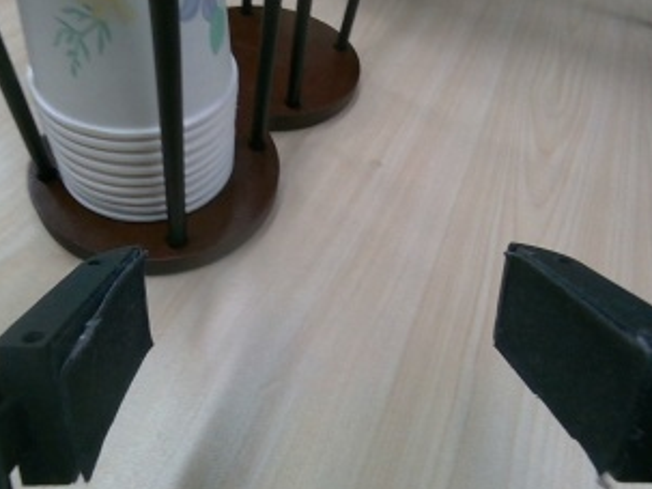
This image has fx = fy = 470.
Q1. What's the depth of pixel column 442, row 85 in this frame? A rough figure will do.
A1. 11 inches

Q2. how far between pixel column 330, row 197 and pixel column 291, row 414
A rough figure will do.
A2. 4 inches

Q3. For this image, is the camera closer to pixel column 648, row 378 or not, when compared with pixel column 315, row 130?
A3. Yes

